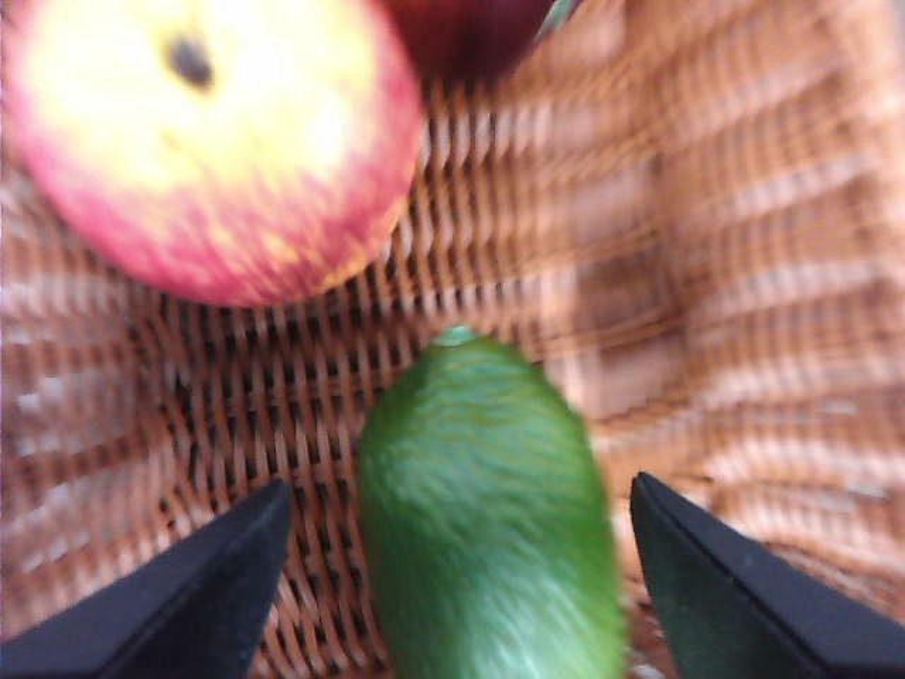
**Is my end effector aligned on the red-and-yellow apple at (x=200, y=142) inside 3 cm? Write 1 for yes and 0 for no.**
0

**Relative to the gripper, how far over to the left or right is the avocado at (x=488, y=517)? (Unit: centimetres) Number only. Positive means right.**
0.4

